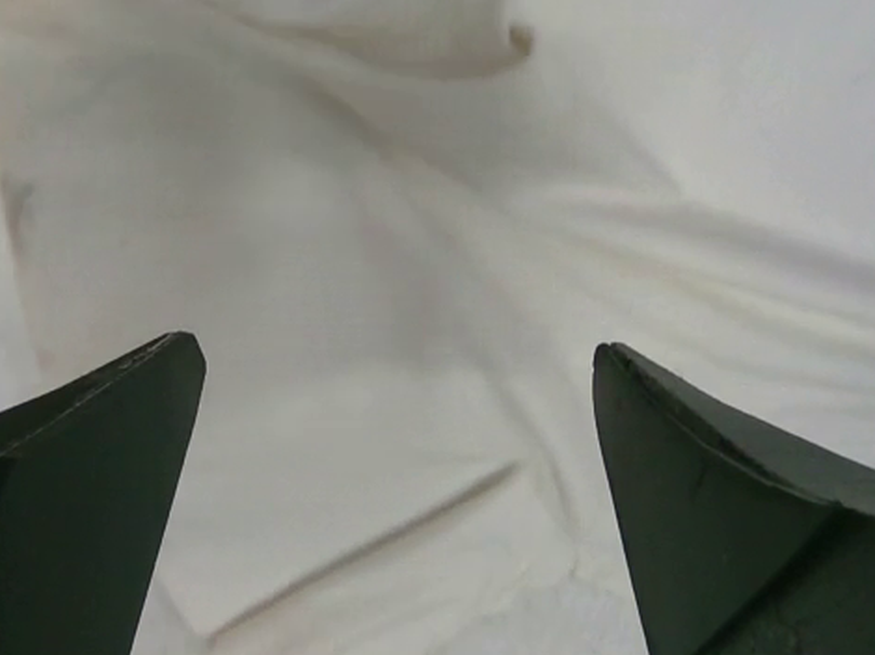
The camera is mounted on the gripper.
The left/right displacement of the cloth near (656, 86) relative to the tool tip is 0.07 m to the right.
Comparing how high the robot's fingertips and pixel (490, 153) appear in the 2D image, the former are lower.
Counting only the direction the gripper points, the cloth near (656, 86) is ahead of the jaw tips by 0.10 m.
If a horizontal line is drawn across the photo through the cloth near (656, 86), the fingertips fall below it.
